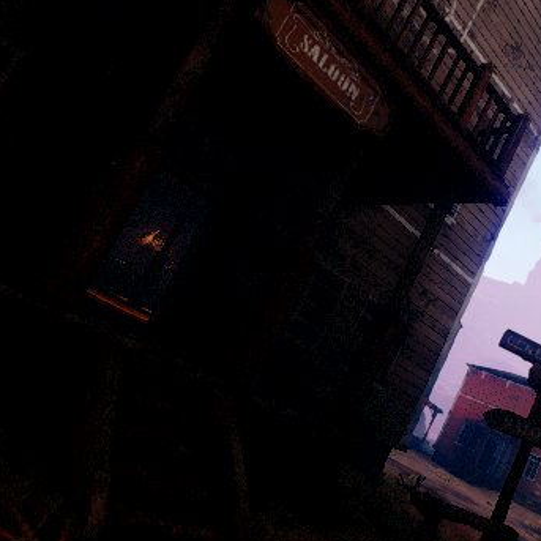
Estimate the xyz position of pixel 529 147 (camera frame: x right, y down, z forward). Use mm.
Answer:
(6263, -2940, 11676)

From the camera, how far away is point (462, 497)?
1726 centimetres

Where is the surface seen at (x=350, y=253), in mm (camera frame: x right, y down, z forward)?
(1574, -308, 9454)

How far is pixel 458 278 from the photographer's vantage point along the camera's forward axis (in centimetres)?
1094

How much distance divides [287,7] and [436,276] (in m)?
7.25

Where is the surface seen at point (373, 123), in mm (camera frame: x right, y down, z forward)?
(1122, -1545, 5363)

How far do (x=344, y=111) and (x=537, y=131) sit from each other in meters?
8.86

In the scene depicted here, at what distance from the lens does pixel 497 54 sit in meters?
10.8

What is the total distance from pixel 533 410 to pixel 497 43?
334 inches

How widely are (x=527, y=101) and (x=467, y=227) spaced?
11.4 feet

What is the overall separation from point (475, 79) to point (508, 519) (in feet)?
53.8

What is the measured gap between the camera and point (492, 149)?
21.4ft

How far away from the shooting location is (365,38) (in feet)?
17.0

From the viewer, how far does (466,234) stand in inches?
431

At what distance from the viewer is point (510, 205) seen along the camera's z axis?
11.5m

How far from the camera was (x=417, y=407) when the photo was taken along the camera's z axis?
35.2ft

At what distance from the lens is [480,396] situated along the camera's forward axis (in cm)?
3228
